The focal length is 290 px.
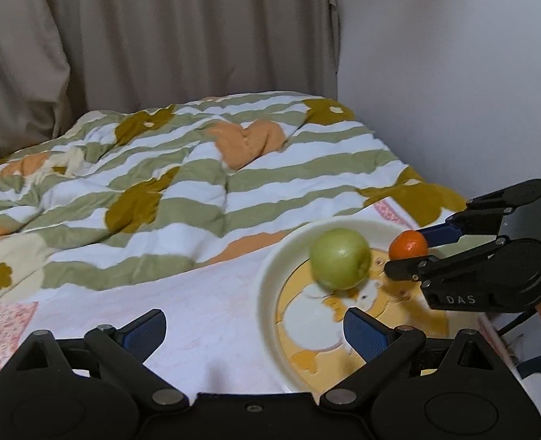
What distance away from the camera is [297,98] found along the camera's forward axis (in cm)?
106.4

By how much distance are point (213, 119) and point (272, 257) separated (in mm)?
736

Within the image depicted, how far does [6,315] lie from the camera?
24.3 cm

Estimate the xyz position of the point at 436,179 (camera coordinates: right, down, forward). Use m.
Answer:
(0.531, -0.137, 0.827)

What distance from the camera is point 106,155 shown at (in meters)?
0.825

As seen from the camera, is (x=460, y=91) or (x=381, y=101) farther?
(x=381, y=101)

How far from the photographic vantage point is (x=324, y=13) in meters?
0.991

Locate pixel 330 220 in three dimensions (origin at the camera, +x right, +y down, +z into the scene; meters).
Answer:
(0.059, 0.000, 0.287)

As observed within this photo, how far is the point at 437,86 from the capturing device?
2.301 ft

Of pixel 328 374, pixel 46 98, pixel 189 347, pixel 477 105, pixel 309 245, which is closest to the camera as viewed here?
pixel 328 374

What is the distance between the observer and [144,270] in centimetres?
46.4

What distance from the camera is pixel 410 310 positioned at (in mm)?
244

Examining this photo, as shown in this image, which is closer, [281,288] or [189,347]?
[189,347]

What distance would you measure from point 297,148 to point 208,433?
788mm

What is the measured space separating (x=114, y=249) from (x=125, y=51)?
0.915 m

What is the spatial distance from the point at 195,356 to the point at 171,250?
0.991 ft

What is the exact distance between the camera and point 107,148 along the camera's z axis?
33.14 inches

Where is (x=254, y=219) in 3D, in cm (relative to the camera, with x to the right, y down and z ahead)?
(-3.2, -0.1, 61.0)

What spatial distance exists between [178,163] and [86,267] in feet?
1.176

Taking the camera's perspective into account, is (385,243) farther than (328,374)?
Yes

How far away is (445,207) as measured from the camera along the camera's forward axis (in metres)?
0.474

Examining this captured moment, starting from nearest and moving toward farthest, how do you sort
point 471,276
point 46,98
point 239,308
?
point 471,276 → point 239,308 → point 46,98

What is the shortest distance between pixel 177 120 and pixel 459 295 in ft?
3.179
